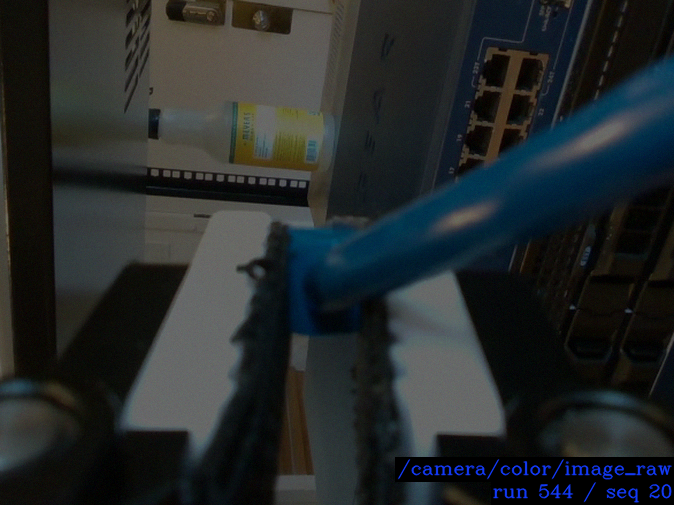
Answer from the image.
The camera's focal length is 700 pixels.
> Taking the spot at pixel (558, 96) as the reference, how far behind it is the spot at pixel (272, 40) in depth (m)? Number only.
2.584
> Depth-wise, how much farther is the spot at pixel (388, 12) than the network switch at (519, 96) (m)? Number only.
0.112
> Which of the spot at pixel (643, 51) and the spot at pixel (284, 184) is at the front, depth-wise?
spot at pixel (643, 51)
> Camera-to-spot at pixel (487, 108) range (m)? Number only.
0.274
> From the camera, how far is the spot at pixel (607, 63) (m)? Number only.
0.264
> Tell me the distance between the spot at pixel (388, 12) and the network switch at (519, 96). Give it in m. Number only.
0.139
